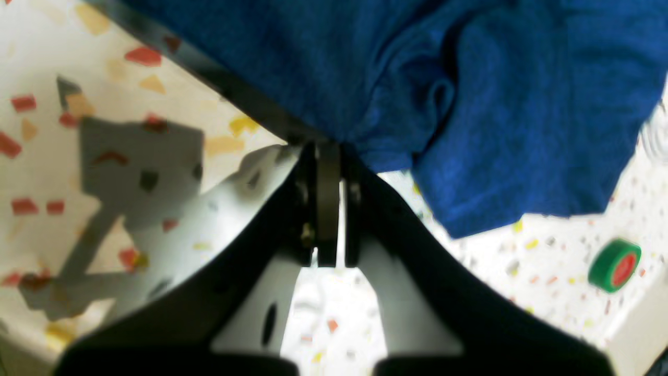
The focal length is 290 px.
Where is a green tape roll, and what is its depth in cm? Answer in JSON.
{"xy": [614, 263], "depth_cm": 24.9}
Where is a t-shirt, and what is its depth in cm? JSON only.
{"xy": [469, 104], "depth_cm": 14.3}
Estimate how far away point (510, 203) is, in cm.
16.9
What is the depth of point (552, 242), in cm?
23.0
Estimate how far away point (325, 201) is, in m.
0.091
